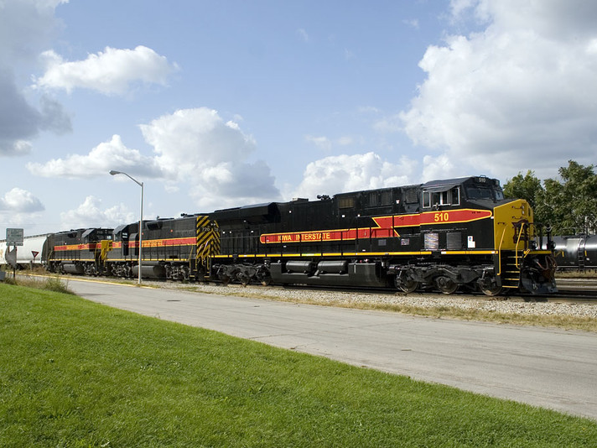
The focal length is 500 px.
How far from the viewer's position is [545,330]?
11.0 m

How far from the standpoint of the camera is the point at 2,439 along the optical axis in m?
3.56

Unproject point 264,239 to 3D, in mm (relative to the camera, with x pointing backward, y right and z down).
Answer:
(-24471, -1661, 760)

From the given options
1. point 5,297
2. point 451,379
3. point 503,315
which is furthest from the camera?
point 503,315

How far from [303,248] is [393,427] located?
60.2 feet

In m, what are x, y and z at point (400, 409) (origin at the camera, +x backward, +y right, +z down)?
(-4.81, 0.97, 1.78)

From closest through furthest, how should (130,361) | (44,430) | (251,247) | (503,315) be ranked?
1. (44,430)
2. (130,361)
3. (503,315)
4. (251,247)

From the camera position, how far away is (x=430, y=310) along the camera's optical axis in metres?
14.1

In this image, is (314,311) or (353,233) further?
(353,233)

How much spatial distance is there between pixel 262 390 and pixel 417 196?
14519mm

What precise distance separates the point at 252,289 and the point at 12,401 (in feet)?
62.5

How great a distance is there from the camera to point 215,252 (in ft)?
90.5

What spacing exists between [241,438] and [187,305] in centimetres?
1305

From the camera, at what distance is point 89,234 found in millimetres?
40856

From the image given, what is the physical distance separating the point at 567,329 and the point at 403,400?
7.84m

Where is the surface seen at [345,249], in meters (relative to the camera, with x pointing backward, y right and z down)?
(-21.00, 1.94, 1.07)

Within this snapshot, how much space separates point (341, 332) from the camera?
35.6ft

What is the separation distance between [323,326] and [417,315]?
3462 millimetres

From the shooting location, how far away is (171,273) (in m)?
31.4

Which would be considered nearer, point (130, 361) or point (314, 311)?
point (130, 361)

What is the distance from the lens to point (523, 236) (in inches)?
655

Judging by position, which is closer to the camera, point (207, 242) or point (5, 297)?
point (5, 297)

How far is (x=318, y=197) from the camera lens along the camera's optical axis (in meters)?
22.5
